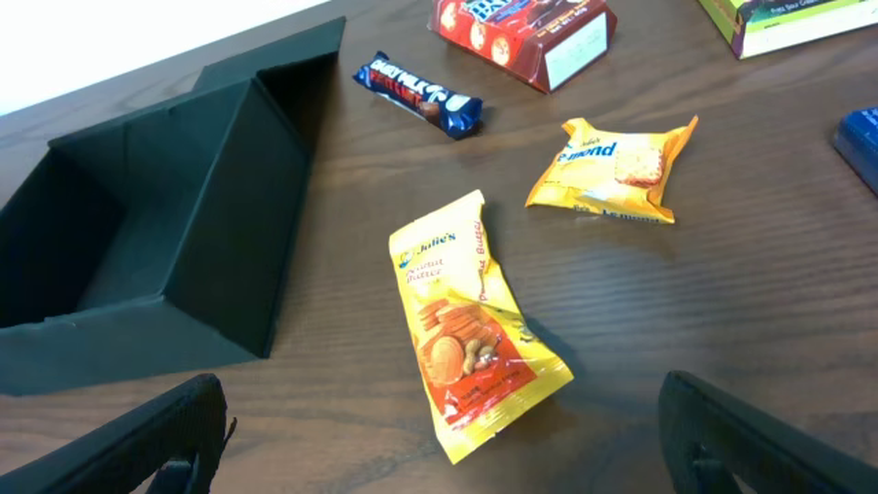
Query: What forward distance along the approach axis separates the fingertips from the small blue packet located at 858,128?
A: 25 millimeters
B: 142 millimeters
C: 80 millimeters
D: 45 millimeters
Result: B
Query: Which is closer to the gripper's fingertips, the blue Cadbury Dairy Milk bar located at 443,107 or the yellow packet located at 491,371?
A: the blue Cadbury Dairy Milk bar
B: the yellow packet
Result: B
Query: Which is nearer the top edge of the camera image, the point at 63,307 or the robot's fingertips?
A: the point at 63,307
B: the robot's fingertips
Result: A
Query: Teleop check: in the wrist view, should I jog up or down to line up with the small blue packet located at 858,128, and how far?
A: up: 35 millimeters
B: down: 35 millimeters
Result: A
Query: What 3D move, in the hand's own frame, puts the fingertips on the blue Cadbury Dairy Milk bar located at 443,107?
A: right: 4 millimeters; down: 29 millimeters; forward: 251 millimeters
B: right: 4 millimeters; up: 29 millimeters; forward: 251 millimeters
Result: B
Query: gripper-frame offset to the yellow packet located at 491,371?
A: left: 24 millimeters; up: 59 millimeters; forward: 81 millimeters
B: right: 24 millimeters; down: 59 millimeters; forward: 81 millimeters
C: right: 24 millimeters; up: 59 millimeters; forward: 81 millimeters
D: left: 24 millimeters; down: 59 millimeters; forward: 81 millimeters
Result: B
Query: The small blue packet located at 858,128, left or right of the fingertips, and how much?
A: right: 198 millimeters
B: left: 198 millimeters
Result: A
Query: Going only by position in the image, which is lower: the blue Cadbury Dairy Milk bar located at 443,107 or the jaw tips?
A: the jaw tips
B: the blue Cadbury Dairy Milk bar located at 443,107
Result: A
